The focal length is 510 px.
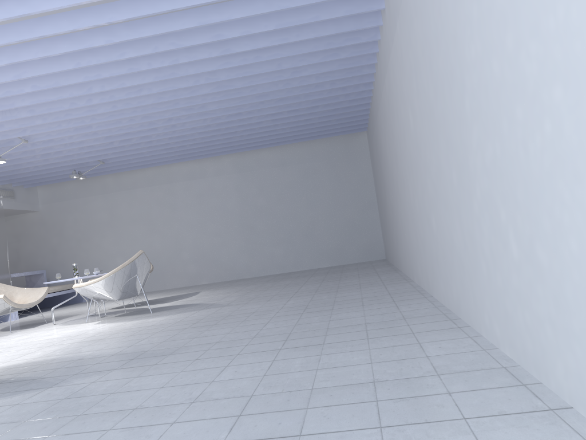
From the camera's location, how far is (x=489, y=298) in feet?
7.45

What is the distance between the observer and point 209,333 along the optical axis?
12.6 feet

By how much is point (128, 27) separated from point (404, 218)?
321cm

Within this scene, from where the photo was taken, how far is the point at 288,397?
6.48 ft

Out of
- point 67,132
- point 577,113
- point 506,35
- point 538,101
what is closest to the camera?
point 577,113

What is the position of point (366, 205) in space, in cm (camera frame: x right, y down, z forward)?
(144, -29, 995)

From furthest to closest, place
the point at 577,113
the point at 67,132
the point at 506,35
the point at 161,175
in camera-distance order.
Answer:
the point at 161,175, the point at 67,132, the point at 506,35, the point at 577,113

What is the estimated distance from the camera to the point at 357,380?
6.78 feet

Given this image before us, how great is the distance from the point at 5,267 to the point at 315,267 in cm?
539

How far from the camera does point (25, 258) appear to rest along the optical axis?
10.8 meters

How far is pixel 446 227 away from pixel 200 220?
7.81 metres

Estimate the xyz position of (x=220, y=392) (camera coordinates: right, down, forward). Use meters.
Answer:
(-0.31, 0.74, 2.18)

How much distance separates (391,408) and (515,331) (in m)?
0.62

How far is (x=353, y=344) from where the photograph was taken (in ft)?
9.00

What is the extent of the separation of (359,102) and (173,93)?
2.83m

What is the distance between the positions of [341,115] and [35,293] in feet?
17.1

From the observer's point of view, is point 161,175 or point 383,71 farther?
point 161,175

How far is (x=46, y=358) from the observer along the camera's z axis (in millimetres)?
3794

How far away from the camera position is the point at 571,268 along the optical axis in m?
1.35

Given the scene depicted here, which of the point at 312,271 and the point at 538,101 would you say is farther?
the point at 312,271

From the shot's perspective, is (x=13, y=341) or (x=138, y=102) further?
(x=138, y=102)

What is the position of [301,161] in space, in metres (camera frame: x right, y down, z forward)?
(0.17, -1.16, 10.13)

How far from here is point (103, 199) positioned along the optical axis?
10592 mm
